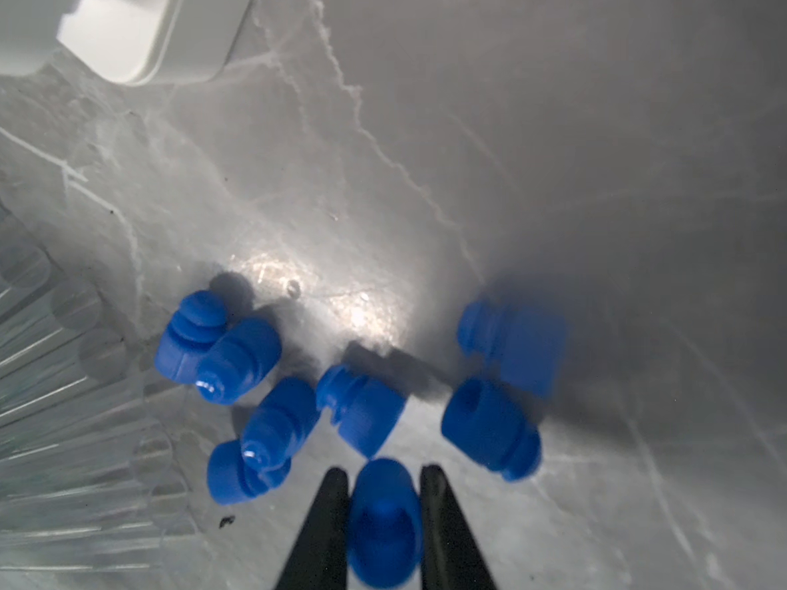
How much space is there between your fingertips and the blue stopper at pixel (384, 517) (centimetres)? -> Roughly 1.0 cm.
